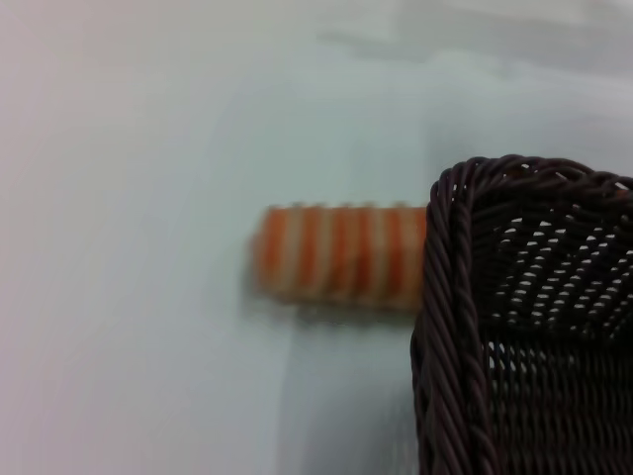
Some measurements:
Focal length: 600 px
Work out how far the point near [336, 256] is from the camera's viewpoint. Give it in metres. Return JSON.
=> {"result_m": 0.317}
I'd like the distance from the camera to the basket near [495, 327]. Give it in metres. Return JSON.
=> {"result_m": 0.319}
Please compute the straight-line distance between the basket near [495, 327] and the point near [336, 256]. Give it in metres. Return JSON.
=> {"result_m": 0.091}
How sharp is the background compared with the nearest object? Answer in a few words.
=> Blurry; the nearest object is sharper
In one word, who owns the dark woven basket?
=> Unknown
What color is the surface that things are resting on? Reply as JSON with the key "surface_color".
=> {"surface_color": "white"}
Is the point at [237, 62] less than 0.56 m out from the lens? Return JSON.
=> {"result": true}
